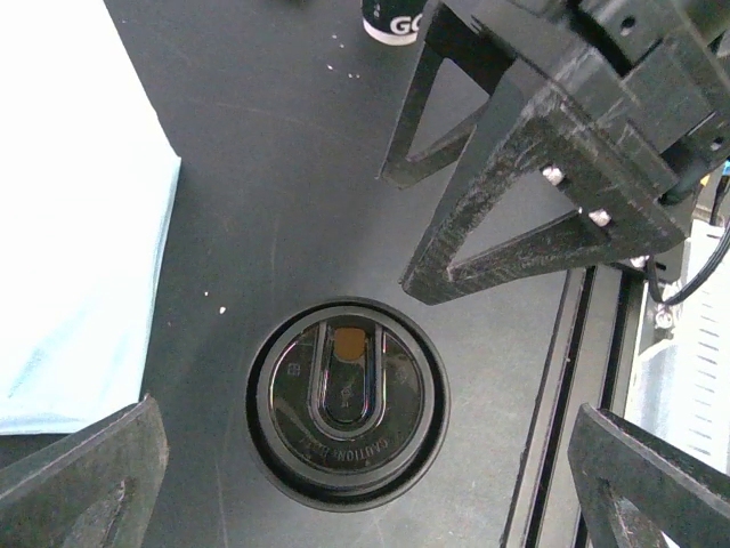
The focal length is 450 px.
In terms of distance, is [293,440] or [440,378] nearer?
[293,440]

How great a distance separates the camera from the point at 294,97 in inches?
15.50

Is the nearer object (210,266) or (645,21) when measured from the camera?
(645,21)

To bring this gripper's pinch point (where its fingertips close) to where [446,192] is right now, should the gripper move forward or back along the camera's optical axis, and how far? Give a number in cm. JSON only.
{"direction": "forward", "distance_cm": 3.5}

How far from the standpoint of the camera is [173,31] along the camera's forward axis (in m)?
0.414

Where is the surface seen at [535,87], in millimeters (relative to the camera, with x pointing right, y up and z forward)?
(37, 42, 98)

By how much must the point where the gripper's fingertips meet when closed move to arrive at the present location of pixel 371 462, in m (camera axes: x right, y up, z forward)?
(0.001, -0.037, 0.072)

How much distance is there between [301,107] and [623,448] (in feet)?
1.227

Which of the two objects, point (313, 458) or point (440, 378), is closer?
point (313, 458)

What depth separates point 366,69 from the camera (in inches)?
16.30

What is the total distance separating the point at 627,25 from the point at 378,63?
0.355 meters

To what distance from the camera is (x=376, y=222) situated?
350 mm

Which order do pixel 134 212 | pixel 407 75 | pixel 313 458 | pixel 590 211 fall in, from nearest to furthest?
pixel 590 211, pixel 313 458, pixel 134 212, pixel 407 75

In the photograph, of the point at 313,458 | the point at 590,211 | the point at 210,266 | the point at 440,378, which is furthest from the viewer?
the point at 210,266

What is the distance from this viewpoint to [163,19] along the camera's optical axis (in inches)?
16.49

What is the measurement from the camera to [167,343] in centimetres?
30.1

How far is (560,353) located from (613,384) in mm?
41

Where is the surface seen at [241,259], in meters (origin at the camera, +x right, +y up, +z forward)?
(-0.092, 0.013, 0.329)

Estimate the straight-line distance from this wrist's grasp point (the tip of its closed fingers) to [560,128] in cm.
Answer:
7.8

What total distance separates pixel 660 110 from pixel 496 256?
59 mm

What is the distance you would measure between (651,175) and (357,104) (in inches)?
12.79

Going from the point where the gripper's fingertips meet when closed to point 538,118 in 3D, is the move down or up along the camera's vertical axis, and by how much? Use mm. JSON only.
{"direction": "up", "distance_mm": 68}

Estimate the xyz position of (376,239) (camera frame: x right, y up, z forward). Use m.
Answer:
(0.008, 0.029, 0.344)

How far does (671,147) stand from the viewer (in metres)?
0.116

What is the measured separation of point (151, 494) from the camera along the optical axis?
91 millimetres

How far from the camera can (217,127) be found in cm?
37.4

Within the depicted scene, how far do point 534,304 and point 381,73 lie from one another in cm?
25.0
